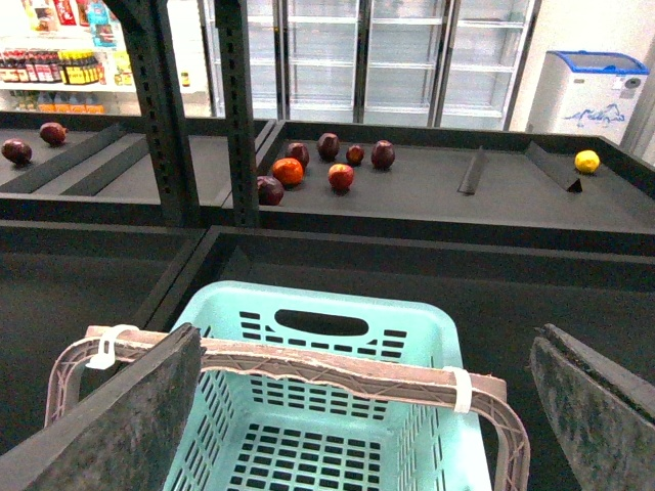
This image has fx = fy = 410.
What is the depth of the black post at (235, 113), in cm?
69.9
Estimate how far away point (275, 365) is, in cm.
22.7
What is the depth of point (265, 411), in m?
0.533
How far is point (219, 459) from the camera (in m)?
0.468
